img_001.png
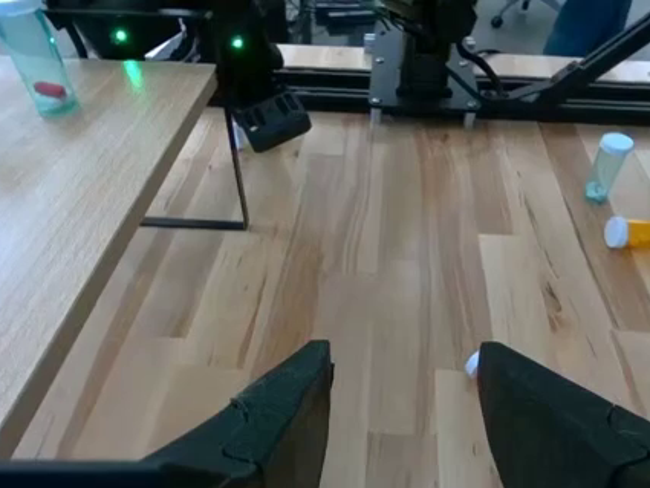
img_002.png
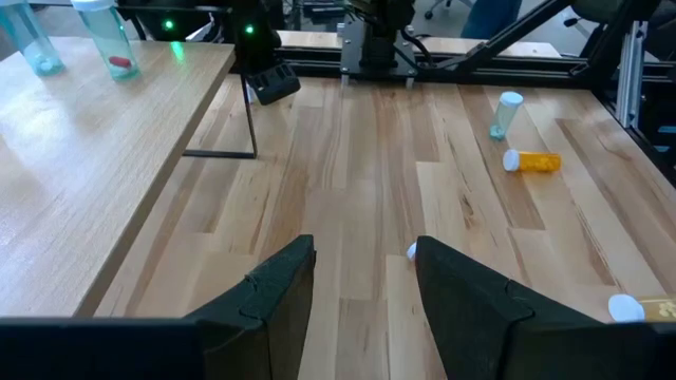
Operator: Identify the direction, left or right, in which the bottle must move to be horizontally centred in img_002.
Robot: right
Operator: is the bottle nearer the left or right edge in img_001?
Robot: left
